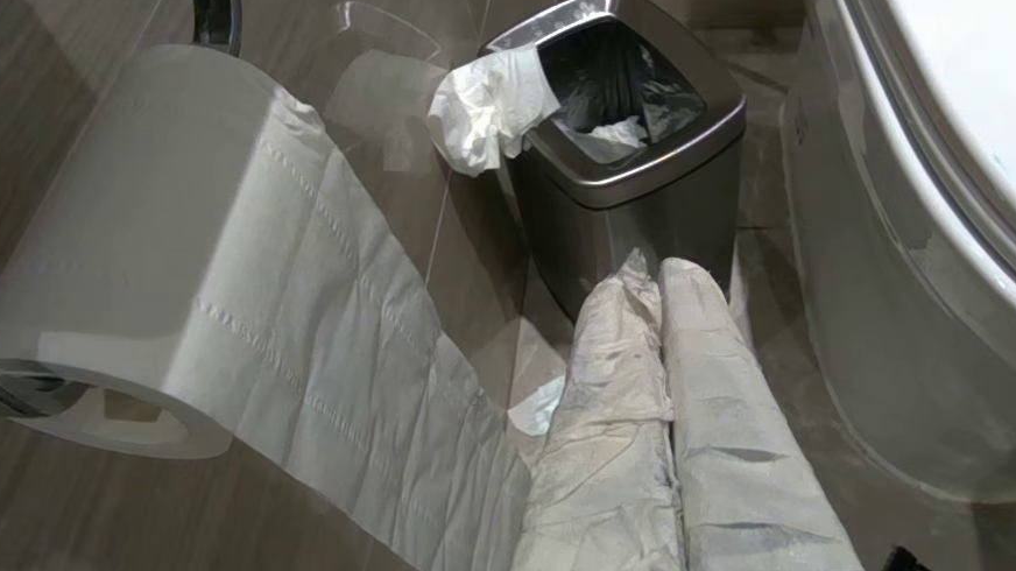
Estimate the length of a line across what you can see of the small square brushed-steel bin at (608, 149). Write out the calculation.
Real size ≈ 21.0 cm
Edges: (509, 173), (746, 118)
Size in the image = √((746 - 509)² + (173 - 118)²) = 243 px
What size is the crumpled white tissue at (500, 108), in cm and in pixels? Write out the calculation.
Real size ≈ 10.5 cm
Edges: (430, 137), (550, 88)
Size in the image = √((550 - 430)² + (137 - 88)²) = 130 px
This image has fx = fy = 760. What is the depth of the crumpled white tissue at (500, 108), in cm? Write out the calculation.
Distance = focal length · real size / size in the image = 760 · 10.5 / 130 = 61.4 cm
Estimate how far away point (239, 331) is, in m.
0.198
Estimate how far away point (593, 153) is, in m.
0.645
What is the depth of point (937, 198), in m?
0.396
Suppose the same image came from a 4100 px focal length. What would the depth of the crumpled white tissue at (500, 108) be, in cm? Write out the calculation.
Distance = focal length · real size / size in the image = 4100 · 10.5 / 130 = 331.2 cm
